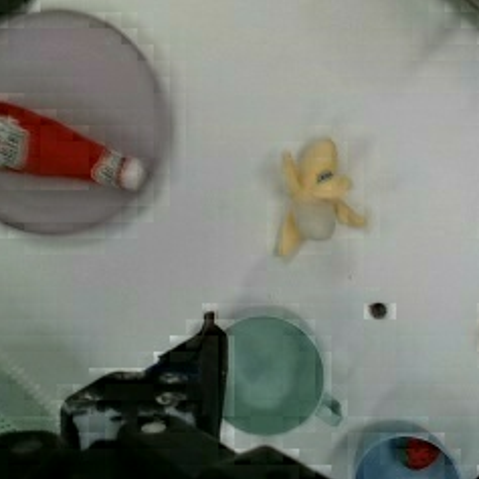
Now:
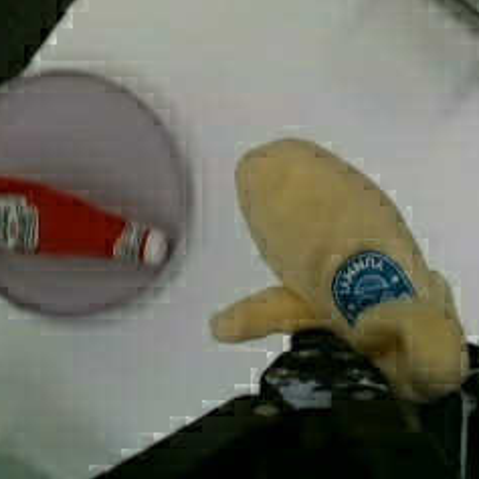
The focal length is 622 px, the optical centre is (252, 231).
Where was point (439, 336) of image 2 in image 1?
moved
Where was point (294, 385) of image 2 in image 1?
on the gripper
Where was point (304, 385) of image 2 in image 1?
on the gripper
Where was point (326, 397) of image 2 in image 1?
on the gripper
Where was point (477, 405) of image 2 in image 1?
on the gripper
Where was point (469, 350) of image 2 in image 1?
on the gripper
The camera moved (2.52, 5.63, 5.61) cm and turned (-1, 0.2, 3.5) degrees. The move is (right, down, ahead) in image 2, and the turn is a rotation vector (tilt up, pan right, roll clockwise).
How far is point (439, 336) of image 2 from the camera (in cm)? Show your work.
In image 1: it moved, so can't triangulate
Depth by eye ≈ 13.8 cm
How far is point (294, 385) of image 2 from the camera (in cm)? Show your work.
In image 1: it moves with the camera, so can't triangulate
Depth by eye ≈ 11.9 cm
